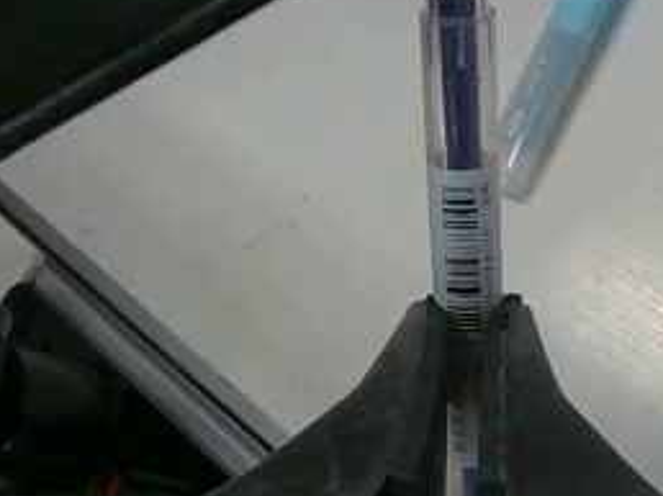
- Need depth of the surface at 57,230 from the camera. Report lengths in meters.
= 0.578
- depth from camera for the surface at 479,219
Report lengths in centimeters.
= 13.4
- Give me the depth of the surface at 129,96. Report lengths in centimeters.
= 58.4
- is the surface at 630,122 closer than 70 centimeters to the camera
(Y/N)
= Y.
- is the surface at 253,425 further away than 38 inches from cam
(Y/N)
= N.
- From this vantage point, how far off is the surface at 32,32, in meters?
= 0.131
